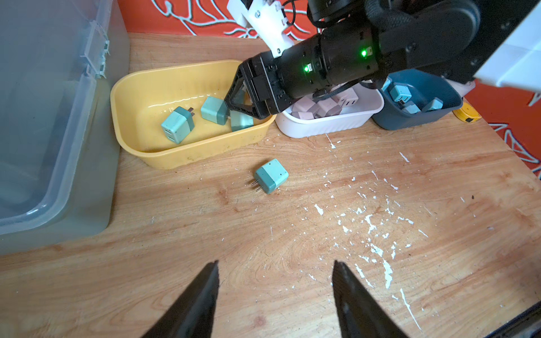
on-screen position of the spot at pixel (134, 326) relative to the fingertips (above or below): below
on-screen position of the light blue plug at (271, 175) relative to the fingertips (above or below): above
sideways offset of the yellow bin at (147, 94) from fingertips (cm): left by 23
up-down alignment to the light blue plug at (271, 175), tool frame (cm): down by 7
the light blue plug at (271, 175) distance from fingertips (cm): 22
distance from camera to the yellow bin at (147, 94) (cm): 34
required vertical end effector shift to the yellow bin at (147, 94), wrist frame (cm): up by 4
